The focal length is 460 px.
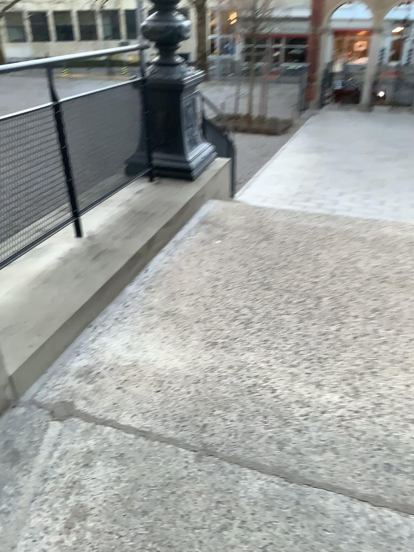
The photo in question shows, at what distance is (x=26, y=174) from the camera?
2.33 meters

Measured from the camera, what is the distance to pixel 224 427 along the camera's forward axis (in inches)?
69.0

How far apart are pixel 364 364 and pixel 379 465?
540 millimetres

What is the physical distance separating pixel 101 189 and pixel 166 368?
60.7 inches

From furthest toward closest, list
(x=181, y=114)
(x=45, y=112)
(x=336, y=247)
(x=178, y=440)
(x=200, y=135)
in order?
(x=200, y=135)
(x=181, y=114)
(x=336, y=247)
(x=45, y=112)
(x=178, y=440)

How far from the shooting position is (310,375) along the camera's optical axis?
1996 mm

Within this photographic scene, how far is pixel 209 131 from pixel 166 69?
4.40 feet

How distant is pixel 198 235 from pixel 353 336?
56.2 inches

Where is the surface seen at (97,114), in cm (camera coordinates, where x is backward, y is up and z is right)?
(-288, 98, -69)

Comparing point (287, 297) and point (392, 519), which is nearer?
point (392, 519)

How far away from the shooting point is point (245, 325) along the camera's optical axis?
233 cm

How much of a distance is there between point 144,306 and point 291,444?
112 cm

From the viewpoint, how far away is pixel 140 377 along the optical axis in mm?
2002

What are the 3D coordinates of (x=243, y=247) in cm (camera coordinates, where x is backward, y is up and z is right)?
(-310, 15, 26)

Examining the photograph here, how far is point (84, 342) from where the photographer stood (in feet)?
7.23

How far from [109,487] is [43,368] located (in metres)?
0.68

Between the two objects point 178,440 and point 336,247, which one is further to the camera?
point 336,247

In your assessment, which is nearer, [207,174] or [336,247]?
[336,247]

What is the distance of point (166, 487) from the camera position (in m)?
1.53

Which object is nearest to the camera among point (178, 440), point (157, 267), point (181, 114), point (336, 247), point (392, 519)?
point (392, 519)

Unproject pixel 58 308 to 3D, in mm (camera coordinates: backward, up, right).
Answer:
(-2221, -187, -720)

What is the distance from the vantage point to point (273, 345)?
2.19 metres

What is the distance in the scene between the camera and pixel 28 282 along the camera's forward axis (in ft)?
7.96
